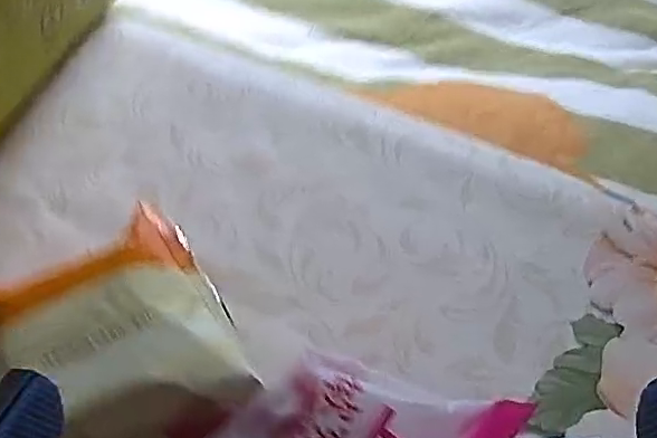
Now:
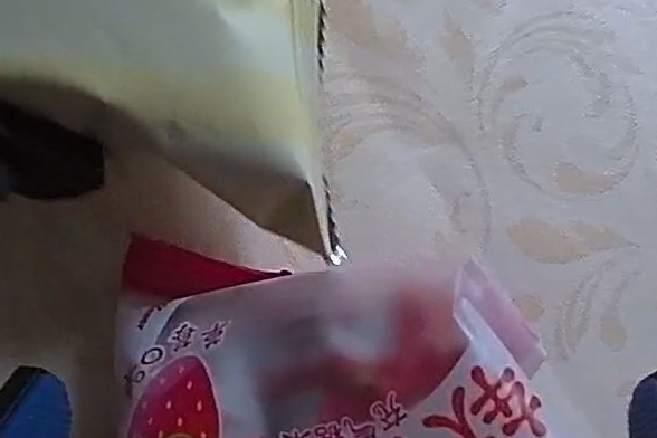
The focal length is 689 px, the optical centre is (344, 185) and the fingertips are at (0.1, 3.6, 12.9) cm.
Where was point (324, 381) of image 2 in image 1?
[283, 429]
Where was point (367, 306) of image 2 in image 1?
[284, 392]
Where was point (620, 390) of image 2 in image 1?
[444, 371]
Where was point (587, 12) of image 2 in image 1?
[327, 196]
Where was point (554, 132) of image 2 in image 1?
[340, 270]
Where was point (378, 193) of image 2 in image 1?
[270, 347]
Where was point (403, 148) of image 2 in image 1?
[273, 320]
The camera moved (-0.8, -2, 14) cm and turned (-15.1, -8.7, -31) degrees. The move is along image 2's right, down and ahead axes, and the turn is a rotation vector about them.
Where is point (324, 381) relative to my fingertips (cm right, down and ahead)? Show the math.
Match in image 1: (283, 429)
Lens distortion: small
Corrected for the turn = (283, 429) rotated by (15.1, 8.7, 31) degrees = (320, 210)
Parallax in y = 210 - 381 = -171 px
Pixels from centre = 210 - 185 = 25 px
Depth = (focal length * move down - pixels from centre * move ahead) / parallax = (689 * (-2) - 25 * 14) / (-171) = (-1378 - 350) / (-171) = -1728 / (-171) = 10.1 cm
Right of the camera = (x - centre x) * depth / focal length = (324 - 344) * 10.1 / 689 = -0.3 cm
Down from the camera = (y - centre y) * depth / focal length = (381 - 185) * 10.1 / 689 = 2.9 cm
Offset = (right, down, depth) - fingertips = (-0.3, 2.9, 10.1) - (0.1, 3.6, 12.9) = (-0.4, -0.7, -2.8) cm
Between the fingers? maybe
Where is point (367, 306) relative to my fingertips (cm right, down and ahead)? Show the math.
Match in image 1: (284, 392)
Lens distortion: small
Corrected for the turn = (284, 392) rotated by (15.1, 8.7, 31) degrees = (338, 182)
Parallax in y = 182 - 306 = -124 px
Pixels from centre = 182 - 185 = -3 px
Depth = (focal length * move down - pixels from centre * move ahead) / parallax = (689 * (-2) - (-3) * 14) / (-124) = (-1378 - (-42)) / (-124) = -1336 / (-124) = 10.8 cm
Right of the camera = (x - centre x) * depth / focal length = (367 - 344) * 10.8 / 689 = 0.4 cm
Down from the camera = (y - centre y) * depth / focal length = (306 - 185) * 10.8 / 689 = 1.9 cm
Offset = (right, down, depth) - fingertips = (0.4, 1.9, 10.8) - (0.1, 3.6, 12.9) = (0.3, -1.7, -2.1) cm
Between the fingers? no
